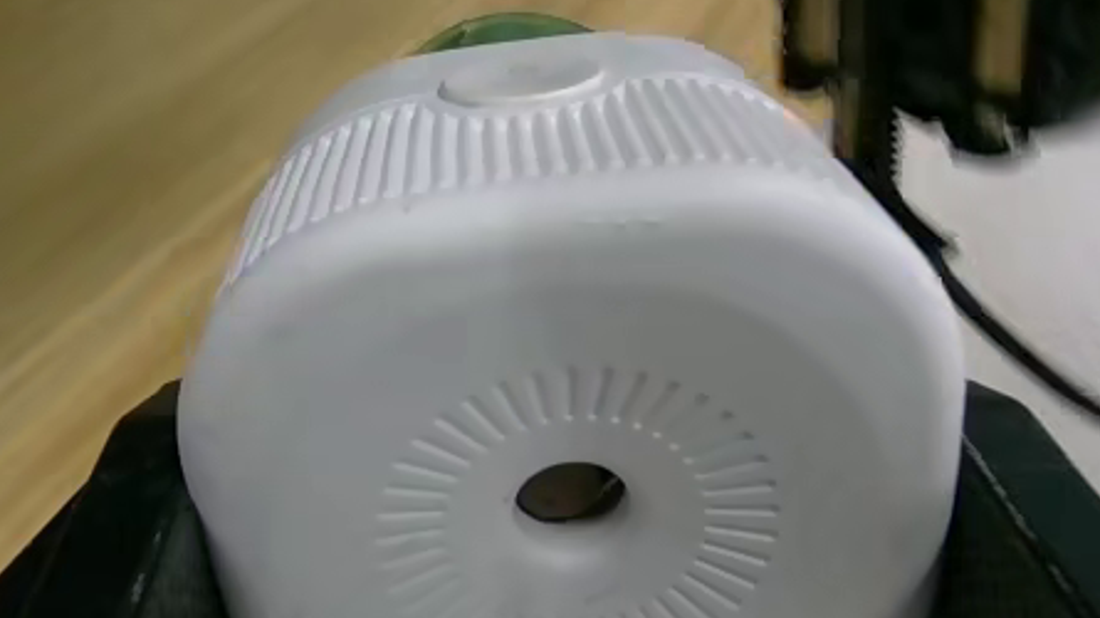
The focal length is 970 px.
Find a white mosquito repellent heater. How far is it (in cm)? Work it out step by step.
Location: (574, 386)
Endpoints: (203, 339), (950, 500)
Apparent span = √((950 − 203)² + (500 − 339)²) = 764 px
True span ≈ 5.5 cm
Depth = focal length × true span / apparent span = 970 × 5.5 / 764 = 7.0 cm
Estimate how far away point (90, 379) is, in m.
0.251
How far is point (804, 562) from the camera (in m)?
0.074
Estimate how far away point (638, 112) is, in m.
0.072
